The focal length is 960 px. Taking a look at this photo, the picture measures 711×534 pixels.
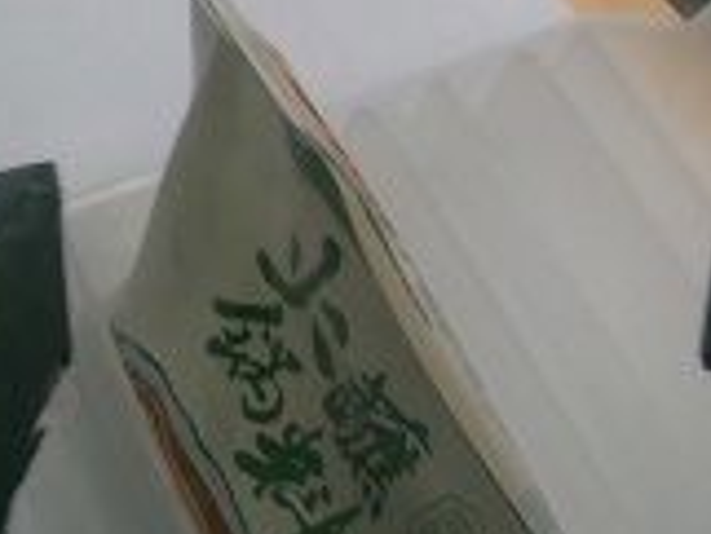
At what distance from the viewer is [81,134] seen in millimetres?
279

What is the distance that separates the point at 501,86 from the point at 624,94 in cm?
3.6

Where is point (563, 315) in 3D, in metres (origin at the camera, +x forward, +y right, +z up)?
(0.287, 0.060, -0.014)

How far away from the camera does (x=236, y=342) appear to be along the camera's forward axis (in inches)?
6.63

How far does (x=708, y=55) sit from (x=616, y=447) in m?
0.12

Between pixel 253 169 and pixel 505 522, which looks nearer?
pixel 505 522

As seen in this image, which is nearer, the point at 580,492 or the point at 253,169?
the point at 253,169

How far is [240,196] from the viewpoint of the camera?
0.513 ft

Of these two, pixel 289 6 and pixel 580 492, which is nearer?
pixel 580 492

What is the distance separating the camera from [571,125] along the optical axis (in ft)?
0.92

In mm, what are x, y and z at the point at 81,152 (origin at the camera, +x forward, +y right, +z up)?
(277, -81, 34)

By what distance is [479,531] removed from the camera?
0.13 meters

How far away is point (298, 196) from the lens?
0.460ft

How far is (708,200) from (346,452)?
17.2cm

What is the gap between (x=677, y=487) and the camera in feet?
0.92

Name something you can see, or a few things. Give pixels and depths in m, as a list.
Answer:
- snack pouch (324,439): 0.157 m

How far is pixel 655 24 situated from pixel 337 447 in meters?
0.19

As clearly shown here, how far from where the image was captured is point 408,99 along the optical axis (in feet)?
0.99
